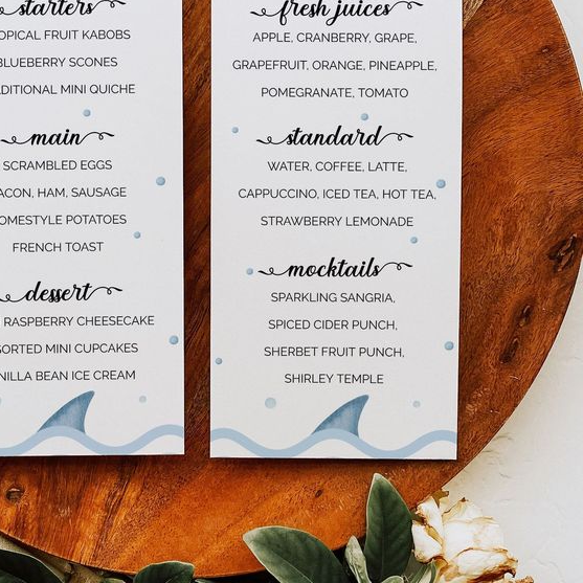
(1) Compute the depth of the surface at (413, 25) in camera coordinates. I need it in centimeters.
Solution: 43.5 cm
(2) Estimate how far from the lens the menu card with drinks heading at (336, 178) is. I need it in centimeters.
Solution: 43.8 cm
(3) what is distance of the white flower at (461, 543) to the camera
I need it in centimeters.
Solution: 42.1 cm
